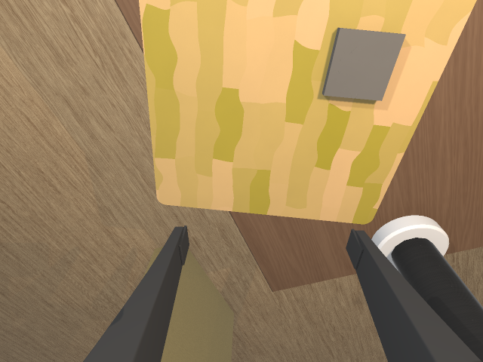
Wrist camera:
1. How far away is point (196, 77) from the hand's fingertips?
7.1 inches
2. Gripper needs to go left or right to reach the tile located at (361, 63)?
Right
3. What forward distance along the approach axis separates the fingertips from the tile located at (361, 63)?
6.0 inches
